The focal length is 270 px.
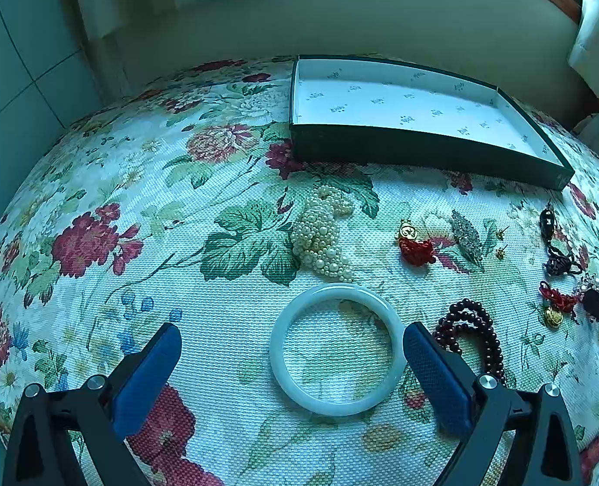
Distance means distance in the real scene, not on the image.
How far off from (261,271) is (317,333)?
0.049 metres

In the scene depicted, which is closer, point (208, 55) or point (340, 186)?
point (340, 186)

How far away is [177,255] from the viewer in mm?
164

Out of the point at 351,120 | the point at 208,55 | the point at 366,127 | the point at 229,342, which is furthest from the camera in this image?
the point at 208,55

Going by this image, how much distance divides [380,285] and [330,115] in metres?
0.191

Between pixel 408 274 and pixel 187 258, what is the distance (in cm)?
14.0

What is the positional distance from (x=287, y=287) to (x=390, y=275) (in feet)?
0.200

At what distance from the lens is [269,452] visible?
9.9 cm

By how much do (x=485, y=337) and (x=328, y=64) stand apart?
1.189ft

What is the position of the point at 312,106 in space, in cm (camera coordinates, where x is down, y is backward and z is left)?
(-15.1, -26.8, -1.5)

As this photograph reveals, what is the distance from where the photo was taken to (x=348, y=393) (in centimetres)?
11.6

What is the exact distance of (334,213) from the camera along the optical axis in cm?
17.7

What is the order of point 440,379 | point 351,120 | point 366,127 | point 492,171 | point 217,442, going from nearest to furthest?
point 440,379 → point 217,442 → point 366,127 → point 492,171 → point 351,120

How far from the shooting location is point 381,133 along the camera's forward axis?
18.4cm

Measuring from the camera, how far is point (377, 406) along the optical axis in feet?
0.364

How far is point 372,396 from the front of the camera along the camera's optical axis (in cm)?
10.8

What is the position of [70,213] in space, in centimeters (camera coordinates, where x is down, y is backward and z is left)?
(-3.2, -19.6, 23.0)

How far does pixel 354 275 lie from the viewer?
152 mm

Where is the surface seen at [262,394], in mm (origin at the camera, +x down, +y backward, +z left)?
(75, -116, 18)

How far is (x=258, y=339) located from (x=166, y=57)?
66.6 cm

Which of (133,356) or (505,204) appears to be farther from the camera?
(505,204)

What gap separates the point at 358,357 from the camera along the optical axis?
126 millimetres

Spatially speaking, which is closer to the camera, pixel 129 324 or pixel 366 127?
pixel 129 324
